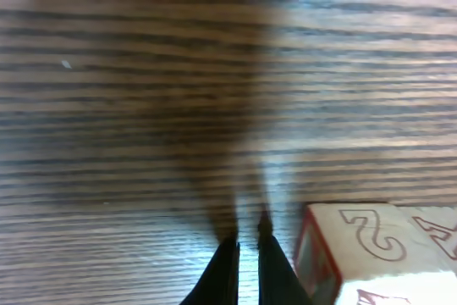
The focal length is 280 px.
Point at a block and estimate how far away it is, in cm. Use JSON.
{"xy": [369, 263], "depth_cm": 7.0}
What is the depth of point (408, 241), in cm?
7.8
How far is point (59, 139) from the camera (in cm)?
7.2
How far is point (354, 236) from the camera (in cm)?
7.8
